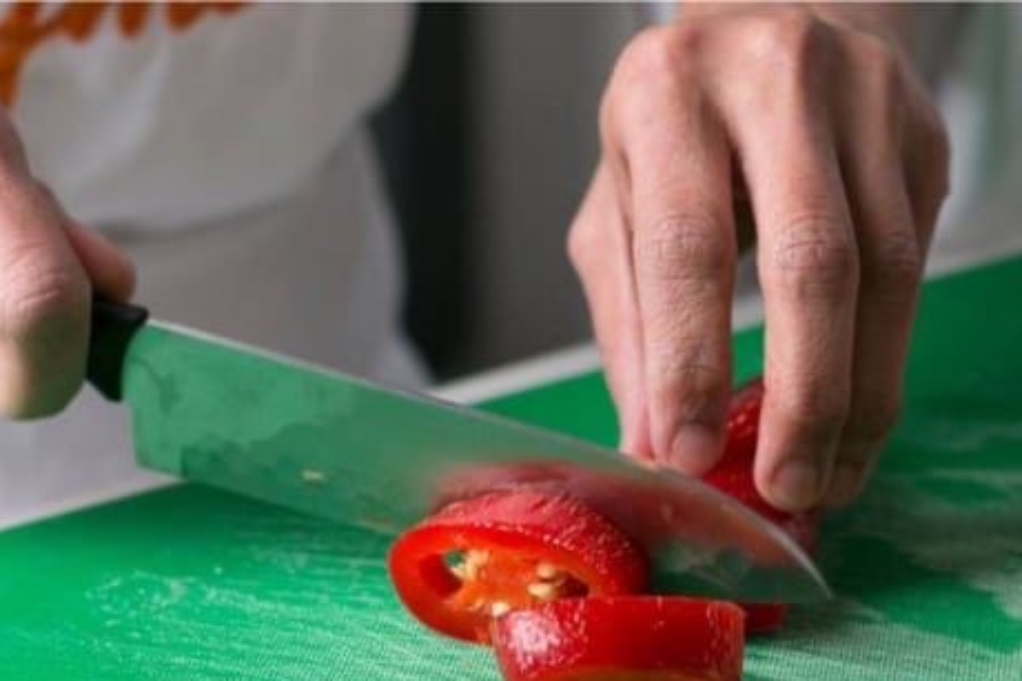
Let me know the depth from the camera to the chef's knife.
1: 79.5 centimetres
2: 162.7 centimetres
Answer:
1
